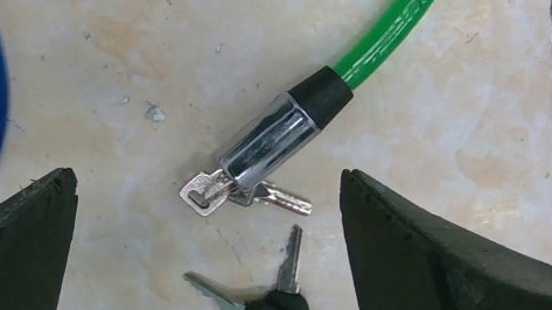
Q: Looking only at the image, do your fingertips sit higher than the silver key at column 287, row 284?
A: Yes.
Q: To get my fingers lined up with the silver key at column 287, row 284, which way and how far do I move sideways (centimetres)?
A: 3.6 cm right.
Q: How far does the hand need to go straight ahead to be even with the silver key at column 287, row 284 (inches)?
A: About 0.3 in.
